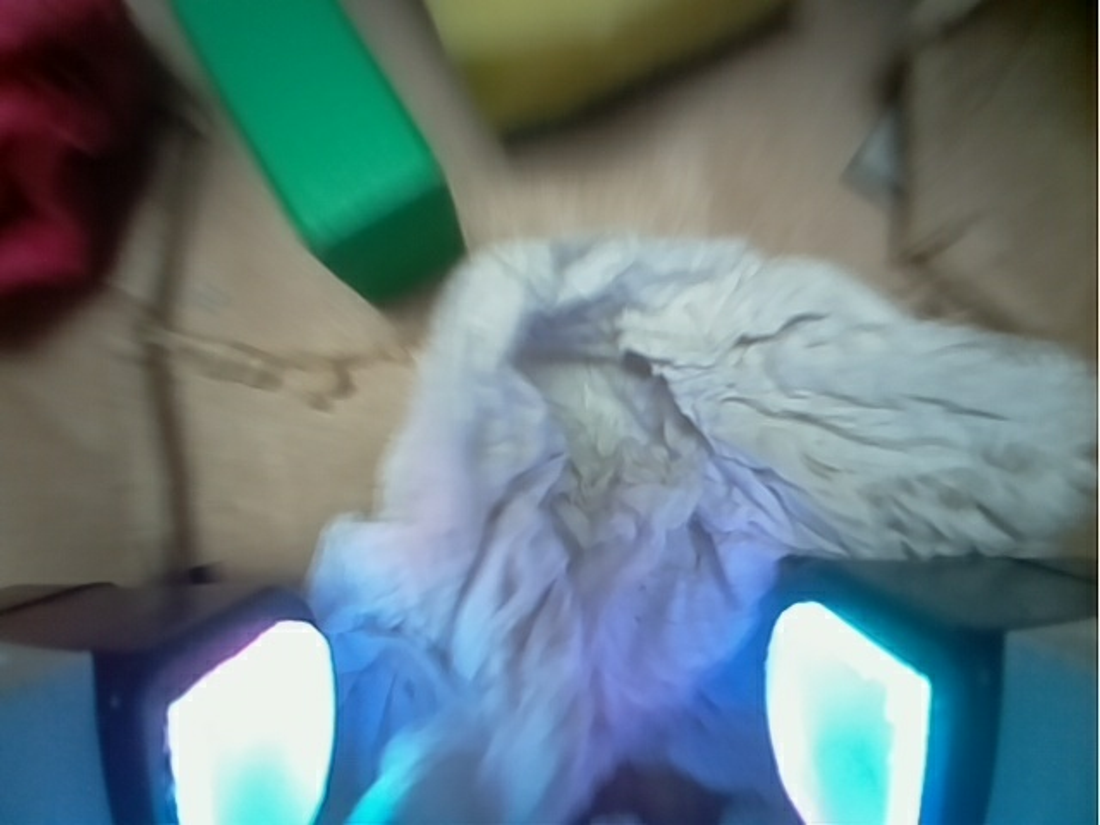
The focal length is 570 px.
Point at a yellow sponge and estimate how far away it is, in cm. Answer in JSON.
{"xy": [540, 61], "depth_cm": 6.0}
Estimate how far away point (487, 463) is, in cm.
6.9
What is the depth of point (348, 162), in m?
0.052
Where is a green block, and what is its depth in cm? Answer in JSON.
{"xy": [346, 158], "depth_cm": 5.2}
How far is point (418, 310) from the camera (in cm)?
7.8
